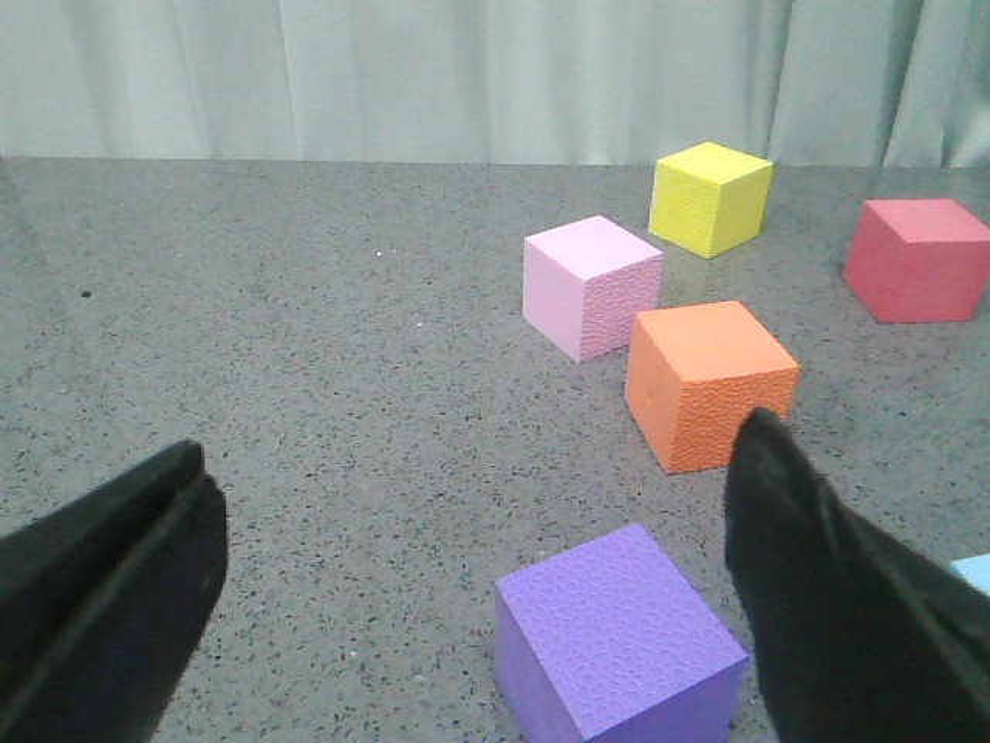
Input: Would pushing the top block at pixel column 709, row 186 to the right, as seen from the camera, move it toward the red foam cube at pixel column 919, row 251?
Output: yes
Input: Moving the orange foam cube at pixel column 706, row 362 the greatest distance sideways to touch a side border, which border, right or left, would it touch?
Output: left
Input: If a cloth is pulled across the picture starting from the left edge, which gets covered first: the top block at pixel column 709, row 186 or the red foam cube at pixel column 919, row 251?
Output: the top block
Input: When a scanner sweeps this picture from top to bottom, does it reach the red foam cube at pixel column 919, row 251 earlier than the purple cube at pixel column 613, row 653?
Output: yes
